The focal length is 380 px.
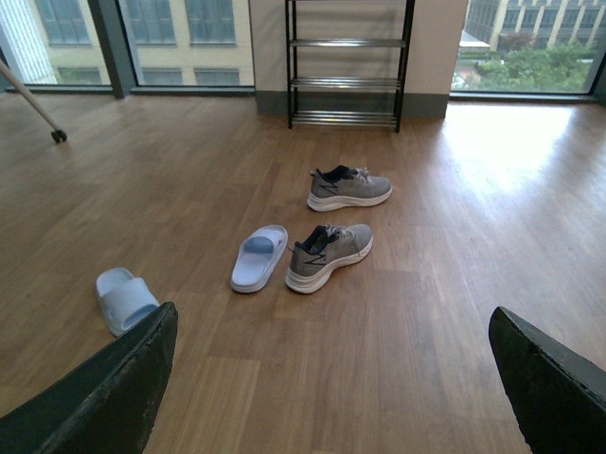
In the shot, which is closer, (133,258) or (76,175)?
(133,258)

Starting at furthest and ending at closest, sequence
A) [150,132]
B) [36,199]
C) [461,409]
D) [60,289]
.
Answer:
[150,132], [36,199], [60,289], [461,409]

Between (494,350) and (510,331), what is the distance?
1.0 cm

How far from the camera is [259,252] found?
941mm

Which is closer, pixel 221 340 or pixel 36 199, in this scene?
pixel 221 340

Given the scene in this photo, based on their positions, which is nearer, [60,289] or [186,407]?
[186,407]

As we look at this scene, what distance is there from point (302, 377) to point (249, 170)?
90.2 cm

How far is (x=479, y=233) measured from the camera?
1.038 metres

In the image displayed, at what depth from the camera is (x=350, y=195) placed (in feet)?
3.804

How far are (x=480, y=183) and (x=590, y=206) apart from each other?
0.324 metres

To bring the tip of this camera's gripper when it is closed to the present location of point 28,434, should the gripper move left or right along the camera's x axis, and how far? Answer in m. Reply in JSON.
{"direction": "left", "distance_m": 0.050}

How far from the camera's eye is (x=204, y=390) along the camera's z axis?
2.104 feet

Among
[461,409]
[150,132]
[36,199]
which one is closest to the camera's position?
[461,409]

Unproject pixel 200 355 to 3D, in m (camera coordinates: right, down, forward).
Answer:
(-0.193, 0.231, 0.702)

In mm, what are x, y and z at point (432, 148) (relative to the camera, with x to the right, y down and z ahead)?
(541, -351, 1579)

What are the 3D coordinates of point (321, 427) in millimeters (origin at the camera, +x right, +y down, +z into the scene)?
(28, 307, 585)

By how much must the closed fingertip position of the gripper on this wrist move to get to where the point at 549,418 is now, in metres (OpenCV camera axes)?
(0.044, 0.017, -0.022)

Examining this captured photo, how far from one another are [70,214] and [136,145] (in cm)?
59.6

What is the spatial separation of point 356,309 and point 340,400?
0.213 meters

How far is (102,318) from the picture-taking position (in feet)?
2.543

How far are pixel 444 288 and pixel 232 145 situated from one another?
44.00 inches

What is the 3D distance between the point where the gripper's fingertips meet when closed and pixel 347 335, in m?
0.668

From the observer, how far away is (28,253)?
3.198 feet

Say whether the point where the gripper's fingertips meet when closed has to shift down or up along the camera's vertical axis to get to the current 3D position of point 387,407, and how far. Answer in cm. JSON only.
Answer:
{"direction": "down", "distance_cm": 26.5}

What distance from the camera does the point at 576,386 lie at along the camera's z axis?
0.071m

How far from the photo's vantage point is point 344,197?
3.793 feet

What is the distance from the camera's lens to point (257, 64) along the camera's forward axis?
1854 mm
